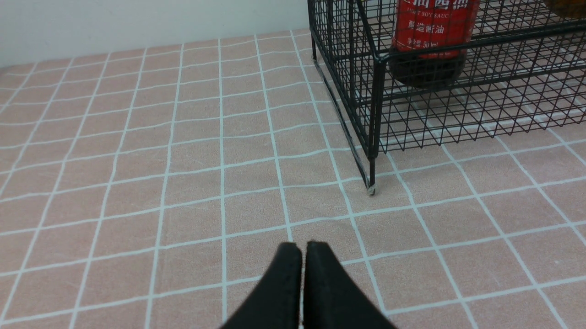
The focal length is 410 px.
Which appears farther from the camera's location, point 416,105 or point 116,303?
point 416,105

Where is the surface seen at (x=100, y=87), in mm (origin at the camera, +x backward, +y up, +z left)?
(-481, 96, 226)

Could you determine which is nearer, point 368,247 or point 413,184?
point 368,247

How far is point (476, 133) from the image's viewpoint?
36.6cm

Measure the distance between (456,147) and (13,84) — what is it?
0.506 metres

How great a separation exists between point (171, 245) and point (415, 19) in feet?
0.813

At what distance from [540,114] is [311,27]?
24.3 cm

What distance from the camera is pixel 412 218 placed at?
30.1 cm

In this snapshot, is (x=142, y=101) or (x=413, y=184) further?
(x=142, y=101)

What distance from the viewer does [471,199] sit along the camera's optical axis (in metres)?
0.311

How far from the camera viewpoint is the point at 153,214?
1.059 feet

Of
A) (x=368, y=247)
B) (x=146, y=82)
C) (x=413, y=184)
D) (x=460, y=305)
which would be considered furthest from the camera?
(x=146, y=82)

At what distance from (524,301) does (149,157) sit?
31.2 cm

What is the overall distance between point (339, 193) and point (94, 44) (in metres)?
0.408

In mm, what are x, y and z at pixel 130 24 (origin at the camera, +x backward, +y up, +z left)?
(-528, 184, 209)

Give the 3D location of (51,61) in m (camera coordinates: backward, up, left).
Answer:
(-0.541, 0.142, 0.317)

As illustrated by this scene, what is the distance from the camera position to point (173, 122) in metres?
0.416

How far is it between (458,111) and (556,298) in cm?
19.1

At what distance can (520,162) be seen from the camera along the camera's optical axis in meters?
0.336

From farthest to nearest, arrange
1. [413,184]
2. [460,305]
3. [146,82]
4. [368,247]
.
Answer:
[146,82] > [413,184] > [368,247] > [460,305]

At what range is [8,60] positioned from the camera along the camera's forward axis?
535 mm

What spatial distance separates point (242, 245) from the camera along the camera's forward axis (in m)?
0.294

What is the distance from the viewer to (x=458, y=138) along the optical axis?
0.361 meters
